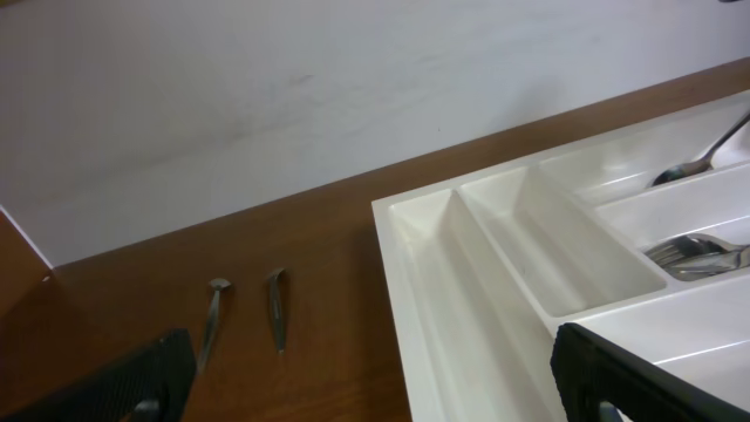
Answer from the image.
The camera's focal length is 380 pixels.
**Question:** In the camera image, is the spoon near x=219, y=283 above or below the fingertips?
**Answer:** above

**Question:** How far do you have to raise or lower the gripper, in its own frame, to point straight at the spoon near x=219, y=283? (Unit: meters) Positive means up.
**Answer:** -0.203

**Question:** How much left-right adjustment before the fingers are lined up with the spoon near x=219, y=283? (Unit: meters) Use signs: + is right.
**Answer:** -0.187

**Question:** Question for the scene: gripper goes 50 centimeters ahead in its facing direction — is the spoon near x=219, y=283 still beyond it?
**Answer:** no

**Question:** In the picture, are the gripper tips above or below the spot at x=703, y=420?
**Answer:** above

